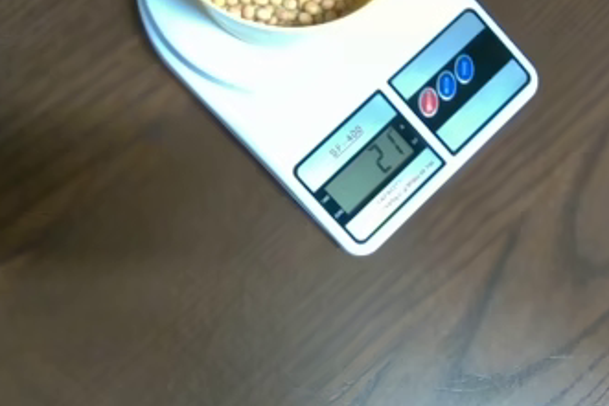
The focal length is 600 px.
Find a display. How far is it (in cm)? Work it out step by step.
Location: (385, 155)
Opposite edges: (335, 201), (404, 137)
Size in the image = √((404 - 335)² + (201 - 137)²) = 94 px
True size ≈ 5.3 cm
Depth = focal length × true size / size in the image = 600 × 5.3 / 94 = 33.8 cm
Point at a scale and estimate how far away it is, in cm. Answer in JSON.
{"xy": [365, 109], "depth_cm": 32.7}
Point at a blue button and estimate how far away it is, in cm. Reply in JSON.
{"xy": [462, 67], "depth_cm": 33.6}
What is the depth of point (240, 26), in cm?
27.2
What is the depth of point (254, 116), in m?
0.320
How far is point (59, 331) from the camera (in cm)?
32.3
